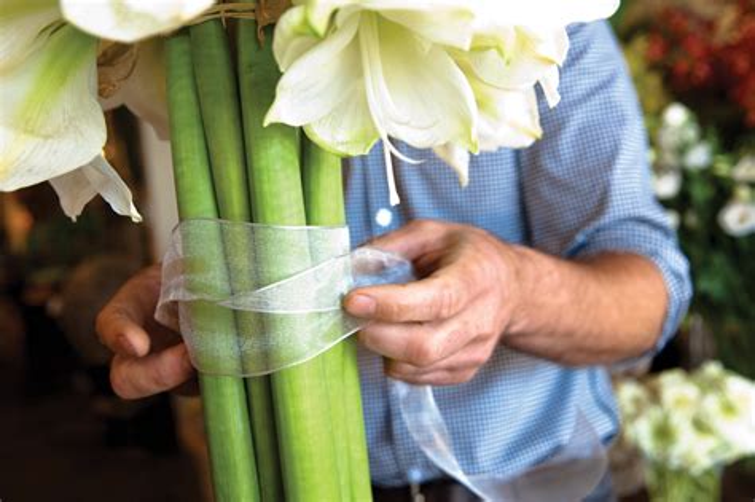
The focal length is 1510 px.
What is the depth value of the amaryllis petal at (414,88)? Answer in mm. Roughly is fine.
976
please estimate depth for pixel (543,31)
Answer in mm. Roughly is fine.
953
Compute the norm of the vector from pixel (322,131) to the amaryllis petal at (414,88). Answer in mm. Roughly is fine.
66
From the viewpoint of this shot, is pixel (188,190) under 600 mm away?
Nope
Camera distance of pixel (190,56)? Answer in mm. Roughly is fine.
1016
